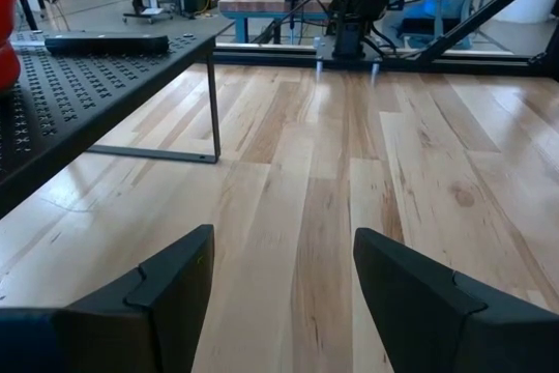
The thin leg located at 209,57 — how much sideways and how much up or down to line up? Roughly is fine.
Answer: Left: 6 cm, up: 6 cm.
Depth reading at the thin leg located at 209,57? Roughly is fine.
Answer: ~33 cm.
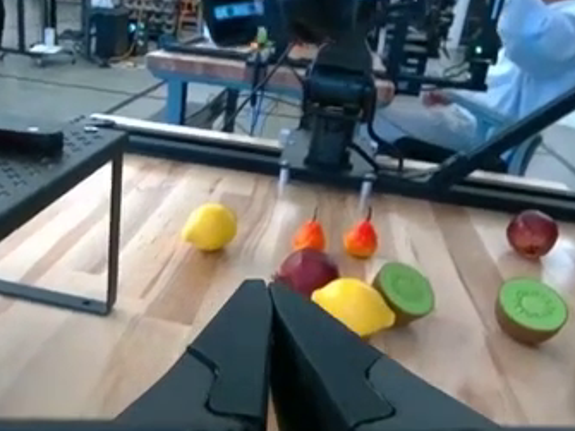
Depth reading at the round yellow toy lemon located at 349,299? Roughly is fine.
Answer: ~41 cm.
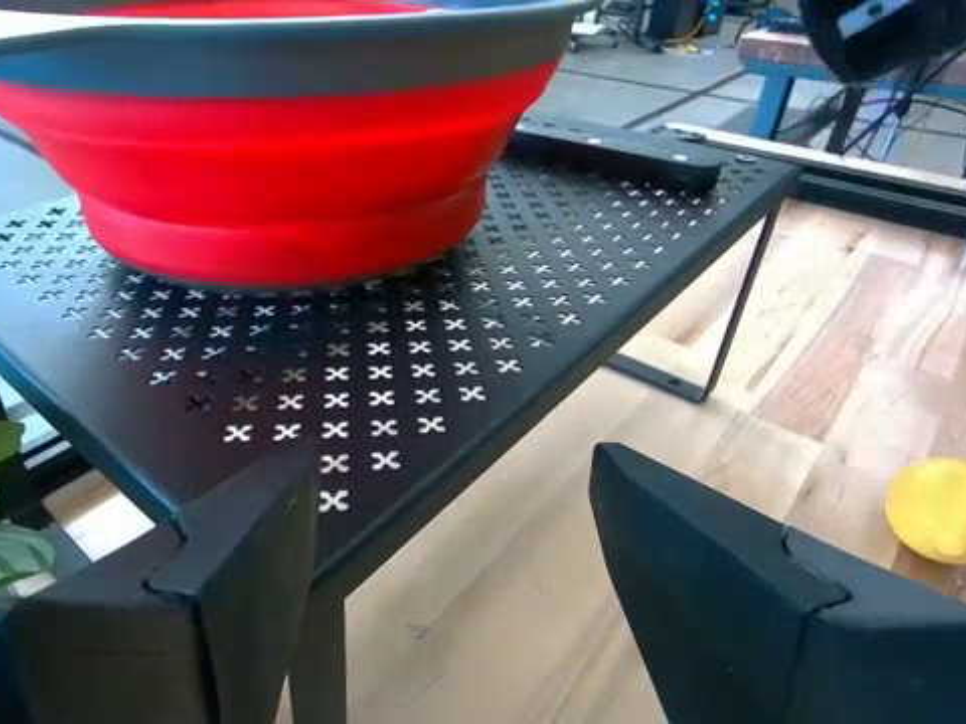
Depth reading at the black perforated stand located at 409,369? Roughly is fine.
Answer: ~18 cm.
